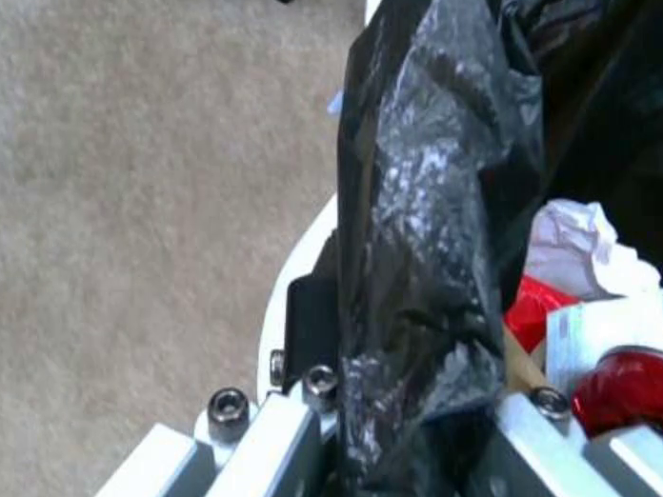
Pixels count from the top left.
Compute the depth of the crumpled white tissue at (578, 245) in camera coordinates. (Unit: centimeters) Round it. Leave out the unit. 19
Compute the depth of the point at (102, 250) in camera coordinates. (Unit: centimeters) Round it. Leave out the unit. 41
Compute the depth of the point at (257, 305) in camera coordinates. (Unit: centimeters) Round it. Leave out the unit. 45
Compute the depth of the point at (572, 272) in camera coordinates. (Unit: centimeters) Round it. Leave out the unit. 19
